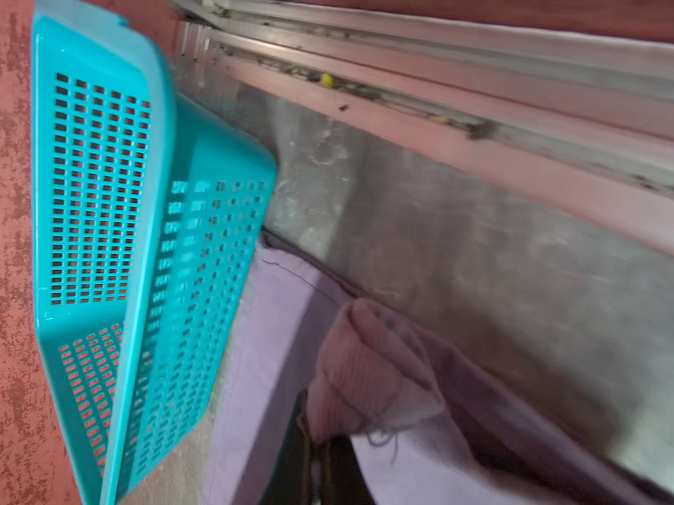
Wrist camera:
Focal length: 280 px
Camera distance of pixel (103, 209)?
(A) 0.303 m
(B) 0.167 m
A
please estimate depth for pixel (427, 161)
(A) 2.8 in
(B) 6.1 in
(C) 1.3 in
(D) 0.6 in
B
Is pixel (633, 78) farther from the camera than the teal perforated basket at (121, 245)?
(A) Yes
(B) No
B
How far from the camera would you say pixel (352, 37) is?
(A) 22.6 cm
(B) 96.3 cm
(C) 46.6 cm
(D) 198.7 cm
A
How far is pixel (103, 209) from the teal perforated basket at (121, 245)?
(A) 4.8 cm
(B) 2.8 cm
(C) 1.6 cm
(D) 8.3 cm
A
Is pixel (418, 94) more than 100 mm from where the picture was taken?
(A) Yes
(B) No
A
